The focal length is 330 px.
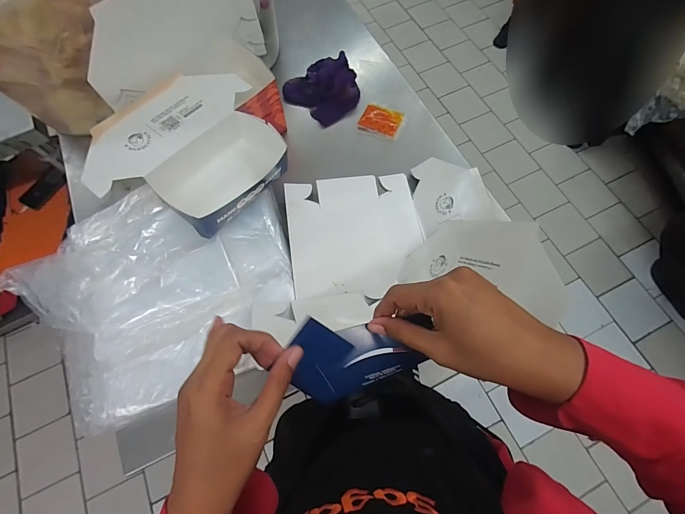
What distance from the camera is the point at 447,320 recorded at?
0.763ft

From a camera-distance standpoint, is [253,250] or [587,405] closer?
[587,405]

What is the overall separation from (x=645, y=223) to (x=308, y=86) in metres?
1.483

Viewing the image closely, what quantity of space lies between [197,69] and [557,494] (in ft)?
2.288

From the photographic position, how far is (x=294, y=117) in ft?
2.210

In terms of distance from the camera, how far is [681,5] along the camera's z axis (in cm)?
124.6

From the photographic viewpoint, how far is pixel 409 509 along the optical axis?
0.229 metres

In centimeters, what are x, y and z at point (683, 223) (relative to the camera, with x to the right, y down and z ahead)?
(111.9, -11.3, 108.2)

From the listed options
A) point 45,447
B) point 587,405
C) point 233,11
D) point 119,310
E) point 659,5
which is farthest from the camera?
point 659,5

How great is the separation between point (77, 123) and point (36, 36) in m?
0.173

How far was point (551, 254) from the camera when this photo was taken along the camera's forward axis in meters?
1.333

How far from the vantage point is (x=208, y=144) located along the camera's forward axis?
523 mm

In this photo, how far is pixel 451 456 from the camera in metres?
0.331

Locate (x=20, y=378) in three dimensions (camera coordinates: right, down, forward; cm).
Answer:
(-115.9, 43.5, 122.2)

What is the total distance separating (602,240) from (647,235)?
0.547ft

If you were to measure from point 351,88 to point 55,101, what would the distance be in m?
0.523

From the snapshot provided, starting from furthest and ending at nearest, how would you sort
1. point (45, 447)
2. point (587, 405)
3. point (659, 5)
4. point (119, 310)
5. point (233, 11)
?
point (659, 5) > point (45, 447) > point (233, 11) > point (119, 310) > point (587, 405)

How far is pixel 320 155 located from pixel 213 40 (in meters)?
0.251

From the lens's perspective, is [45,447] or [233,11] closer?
[233,11]

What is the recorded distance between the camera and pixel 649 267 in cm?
127.1

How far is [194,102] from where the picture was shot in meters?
0.527

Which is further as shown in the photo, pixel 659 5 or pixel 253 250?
pixel 659 5

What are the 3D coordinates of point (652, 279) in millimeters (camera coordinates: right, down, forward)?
(1191, 84, 1273)
